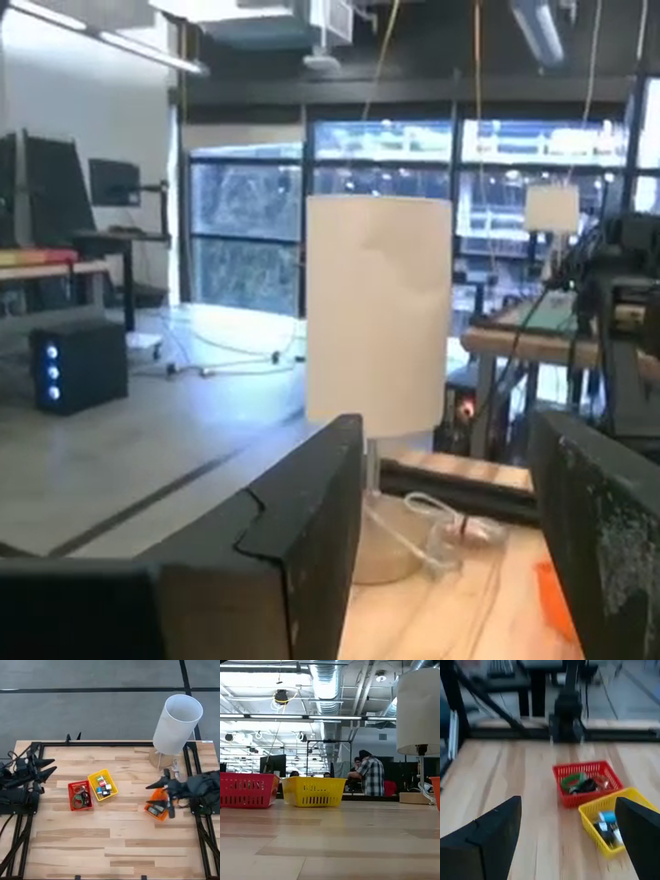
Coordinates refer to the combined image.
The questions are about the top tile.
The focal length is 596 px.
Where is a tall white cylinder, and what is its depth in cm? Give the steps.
Pixel: (380, 314)
Edges: (379, 197), (379, 438)
Span in the image = 438 - 197 = 241 px
Physical span ≈ 24.6 cm
Distance = focal length × physical span / span in the image = 596 × 24.6 / 241 = 60.8 cm
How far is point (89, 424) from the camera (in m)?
3.399
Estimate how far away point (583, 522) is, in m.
0.083
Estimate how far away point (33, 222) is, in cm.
411.2
